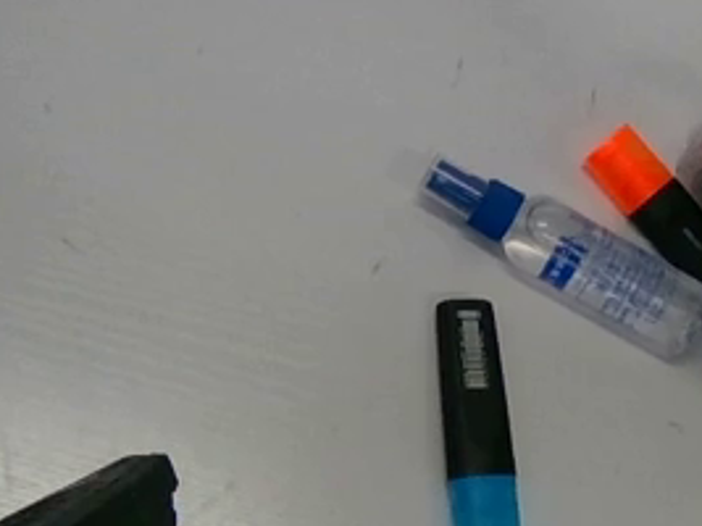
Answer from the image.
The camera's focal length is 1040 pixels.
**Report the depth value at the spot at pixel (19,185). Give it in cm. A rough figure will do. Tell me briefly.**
About 41 centimetres.

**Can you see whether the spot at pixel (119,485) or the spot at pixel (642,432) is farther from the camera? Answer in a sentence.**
The spot at pixel (642,432) is the farther one.

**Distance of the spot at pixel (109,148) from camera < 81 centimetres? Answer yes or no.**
Yes.

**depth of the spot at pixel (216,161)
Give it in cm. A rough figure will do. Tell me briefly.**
Estimated at 43 centimetres.

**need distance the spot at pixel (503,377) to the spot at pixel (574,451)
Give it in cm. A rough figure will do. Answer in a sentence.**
They're about 4 centimetres apart.

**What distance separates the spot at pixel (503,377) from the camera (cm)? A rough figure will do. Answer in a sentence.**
I'd estimate 40 centimetres.

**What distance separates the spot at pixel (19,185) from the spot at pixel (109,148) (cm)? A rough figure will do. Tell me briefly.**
About 4 centimetres apart.

